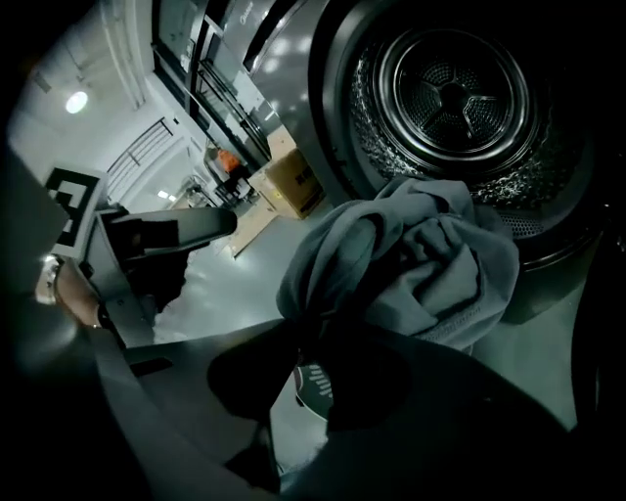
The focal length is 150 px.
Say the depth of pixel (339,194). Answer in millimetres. roughly 324 mm
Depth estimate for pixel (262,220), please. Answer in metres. roughly 1.680 m
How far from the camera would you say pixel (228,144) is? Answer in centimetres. roughly 236.3 cm
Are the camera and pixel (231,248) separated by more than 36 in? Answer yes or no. yes
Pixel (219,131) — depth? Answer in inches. roughly 85.1 in
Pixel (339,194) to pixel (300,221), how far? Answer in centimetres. roughly 90.3 cm
